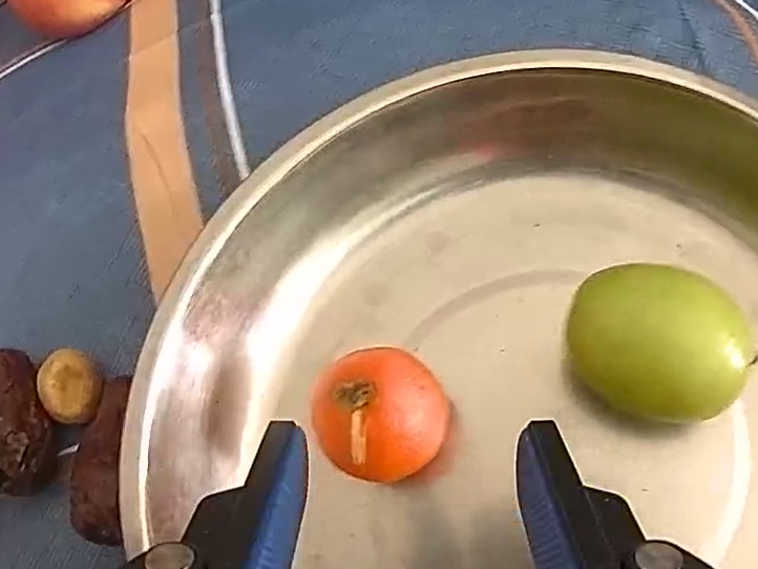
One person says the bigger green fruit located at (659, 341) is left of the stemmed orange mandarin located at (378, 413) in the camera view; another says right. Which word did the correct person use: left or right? right
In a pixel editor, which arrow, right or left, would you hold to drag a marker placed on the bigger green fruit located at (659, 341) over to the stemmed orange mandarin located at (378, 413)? left
